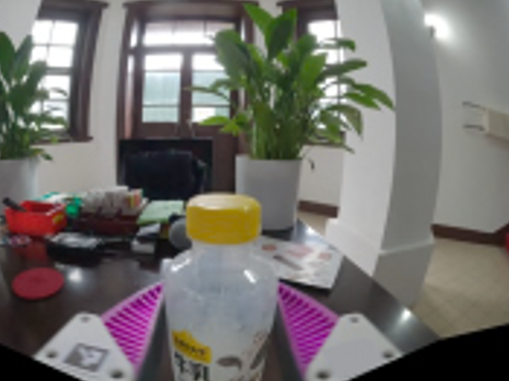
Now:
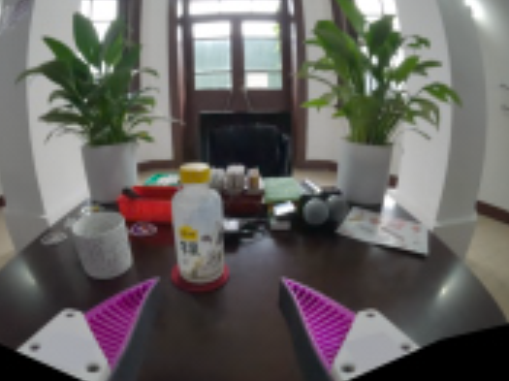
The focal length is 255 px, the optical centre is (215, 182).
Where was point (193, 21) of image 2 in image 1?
[146, 52]
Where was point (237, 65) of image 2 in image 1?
[185, 98]
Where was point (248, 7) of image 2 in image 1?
[201, 39]
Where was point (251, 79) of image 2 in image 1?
[198, 114]
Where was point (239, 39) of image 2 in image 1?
[190, 71]
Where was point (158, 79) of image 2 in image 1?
[108, 108]
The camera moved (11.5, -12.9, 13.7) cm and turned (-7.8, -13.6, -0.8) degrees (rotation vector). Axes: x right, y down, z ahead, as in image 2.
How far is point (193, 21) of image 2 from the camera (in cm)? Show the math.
In image 1: (146, 52)
Lens distortion: too large to triangulate
Depth by eye ≈ 412.1 cm
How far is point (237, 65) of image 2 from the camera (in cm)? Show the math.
In image 1: (185, 98)
Lens distortion: too large to triangulate
Depth by eye ≈ 426.0 cm
